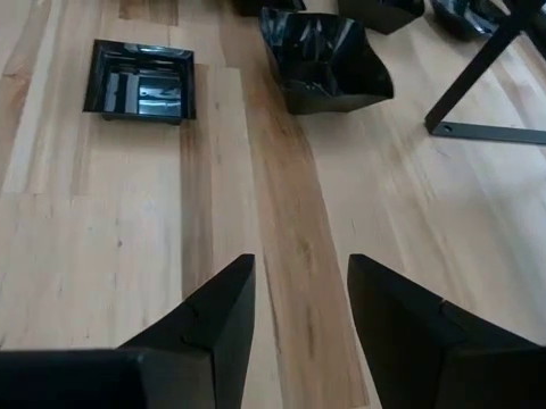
Compute the depth of the flat square plate @ (140, 78) in camera coordinates. Roughly is fine. Answer: 23cm
How far does the deeper crinkly plate @ (324, 63) lie from the point of view of this shot? Roughly is fine. Answer: 29cm
How far from the camera would you say the point at (372, 291) is? Roughly is fine. Answer: 9cm
Estimate depth: the point at (354, 378). Roughly is fine. Answer: 18cm
Please compute the straight-line distance between the deeper crinkly plate @ (324, 63) and the flat square plate @ (140, 78). Roughly is fine. Answer: 14cm
checking depth order, the point at (71, 342) or the point at (205, 228) nearer the camera? Answer: the point at (71, 342)
Quick one: the point at (499, 309) or the point at (40, 222), which is farther out from the camera? Answer: the point at (499, 309)
Estimate the camera's range to the point at (112, 46). Roughly is fine. Answer: 23cm
